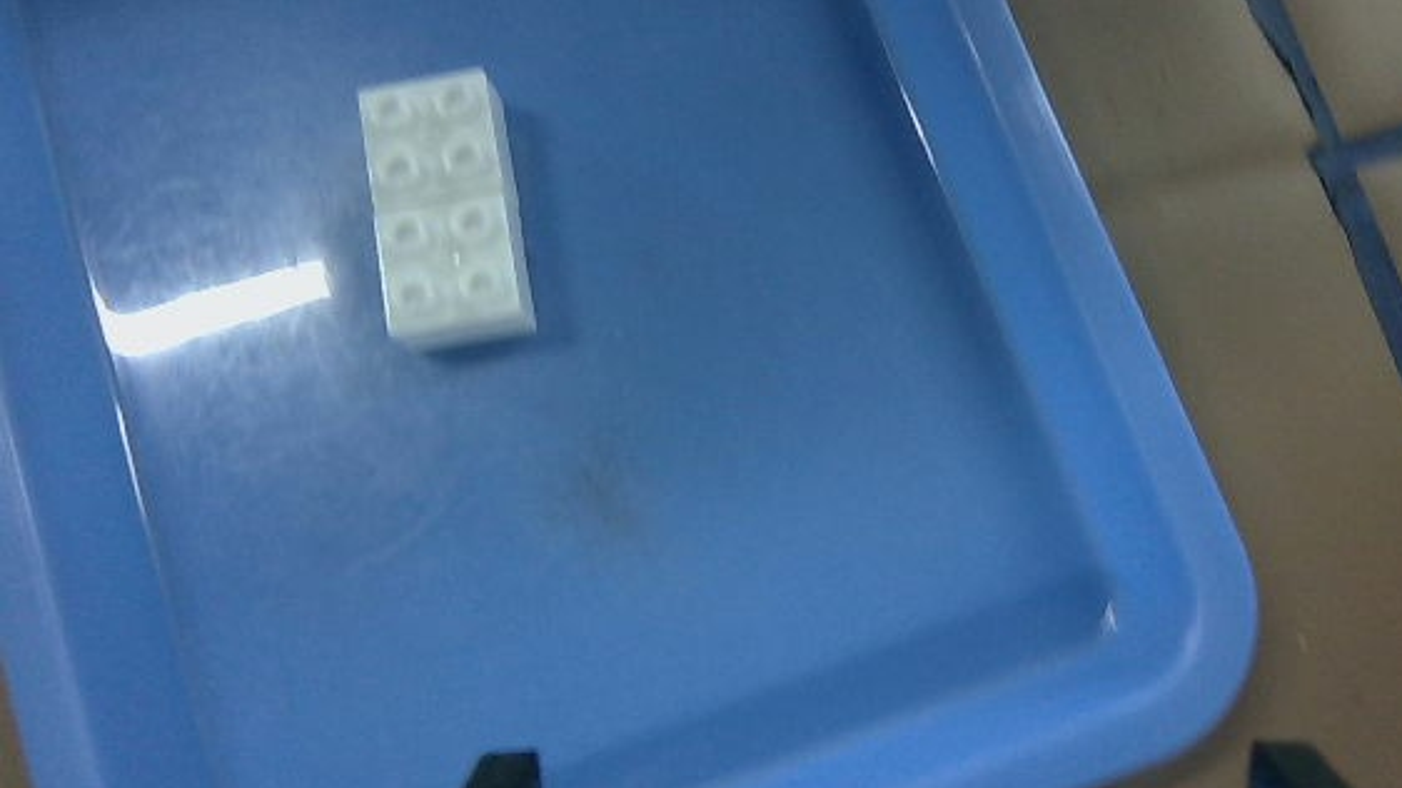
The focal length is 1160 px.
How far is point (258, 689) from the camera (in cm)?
27.8
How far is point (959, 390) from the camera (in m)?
0.30
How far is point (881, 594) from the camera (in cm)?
28.6
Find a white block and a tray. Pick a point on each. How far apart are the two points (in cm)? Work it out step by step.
White block: pixel (452, 255), depth ≈ 28.1 cm
Tray: pixel (829, 537), depth ≈ 28.9 cm
Gap in the image plane ≈ 11.5 cm
Depth gap = 28.9 - 28.1 = 0.8 cm
Total distance = √(gap in the image plane² + depth gap²) = √(11.5² + 0.8²) = 11.5 cm
